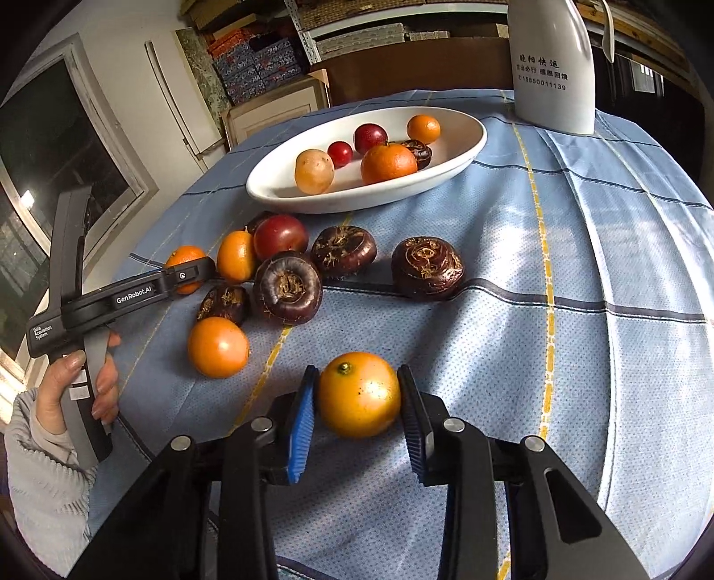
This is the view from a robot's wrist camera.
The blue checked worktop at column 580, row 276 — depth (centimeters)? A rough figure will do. 13 centimeters
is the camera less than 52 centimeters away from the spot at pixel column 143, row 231 No
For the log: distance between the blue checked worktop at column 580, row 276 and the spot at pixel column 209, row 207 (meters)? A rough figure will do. 0.45 meters
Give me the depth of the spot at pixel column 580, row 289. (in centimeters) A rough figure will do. 13 centimeters
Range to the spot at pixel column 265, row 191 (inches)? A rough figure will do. 10 inches
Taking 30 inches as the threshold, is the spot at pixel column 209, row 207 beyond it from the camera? No
